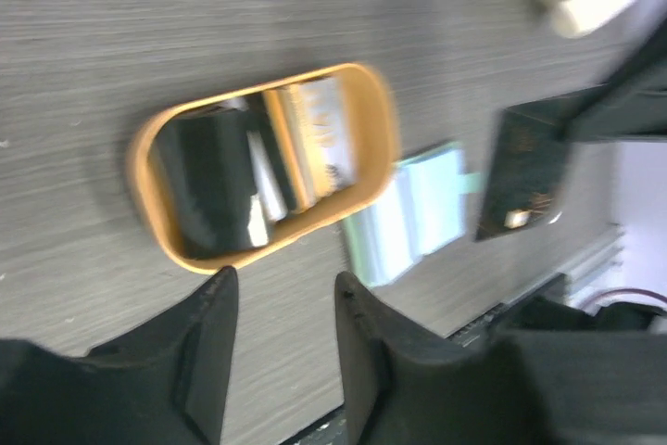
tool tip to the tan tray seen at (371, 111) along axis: 18.1 centimetres
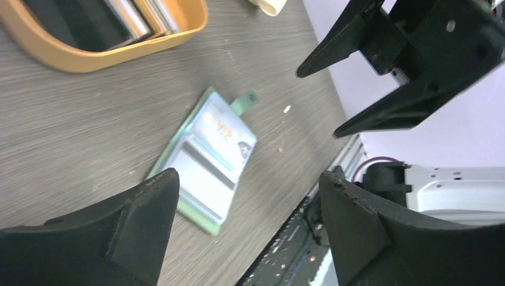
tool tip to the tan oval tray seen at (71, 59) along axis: 9.2 centimetres
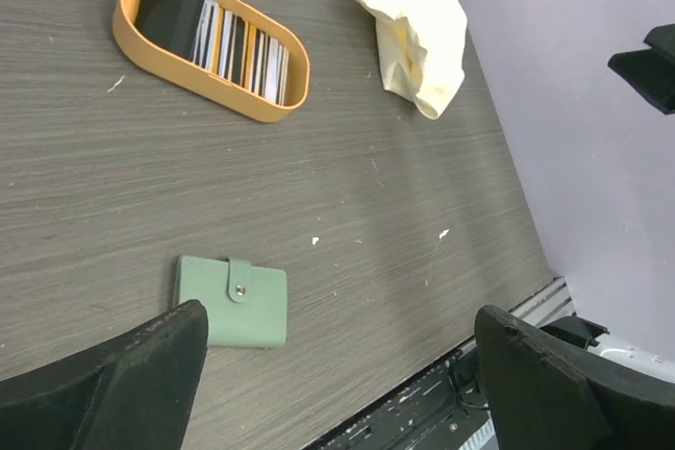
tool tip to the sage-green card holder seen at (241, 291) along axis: 15.1 centimetres
